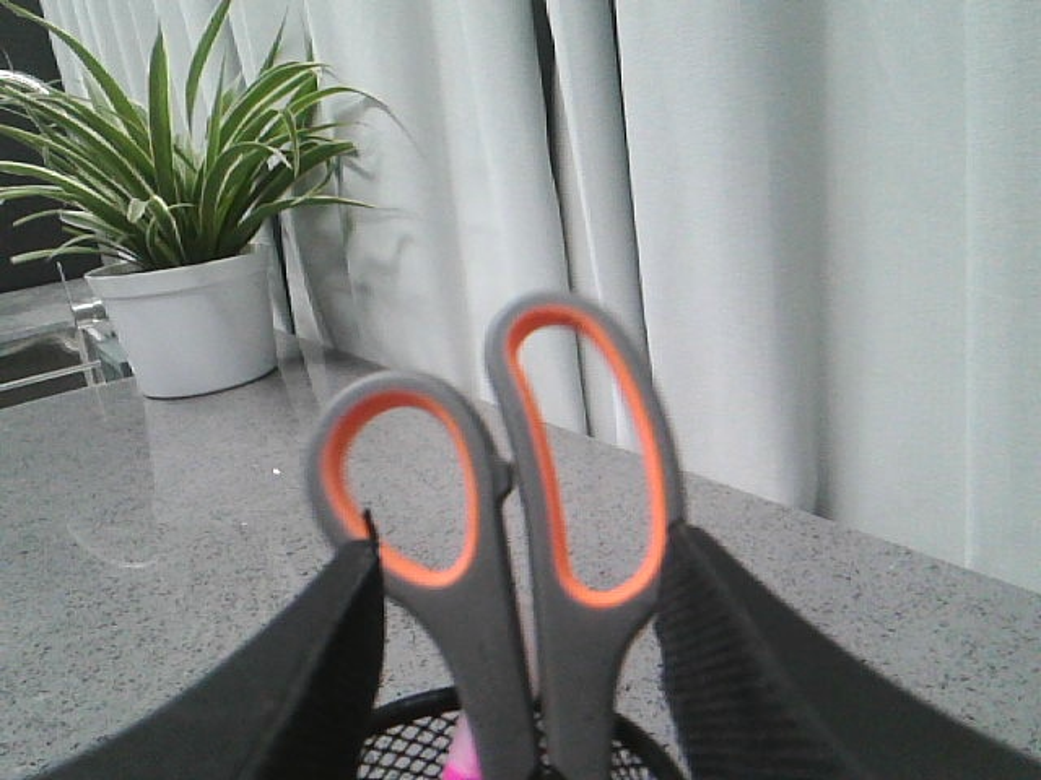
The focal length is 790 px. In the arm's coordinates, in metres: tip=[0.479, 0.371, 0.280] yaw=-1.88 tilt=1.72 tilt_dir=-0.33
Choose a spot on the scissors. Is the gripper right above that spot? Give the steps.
Scissors: pixel (490, 652)
Spot straight below the gripper: (533, 603)
Error right in the image ~ -0.007 m
Error up in the image ~ -0.004 m
Image right, in the arm's axes = (cos(yaw), sin(yaw)) = (cos(-1.88), sin(-1.88)) = (-0.304, -0.953)
Image up, in the arm's axes = (-sin(yaw), cos(yaw)) = (0.953, -0.304)
Move = error right * image right + error up * image up = -0.007 * (-0.304, -0.953) + (-0.004) * (0.953, -0.304) = (-0.002, 0.008) m
Goal = tip + move = (0.479, 0.371) + (-0.002, 0.008) = (0.477, 0.379) m
Length of the move = sqrt((-0.002)**2 + 0.008**2) = 0.008 m
Lined up (within 0.02 m)? 0.008 < 0.02, so yes
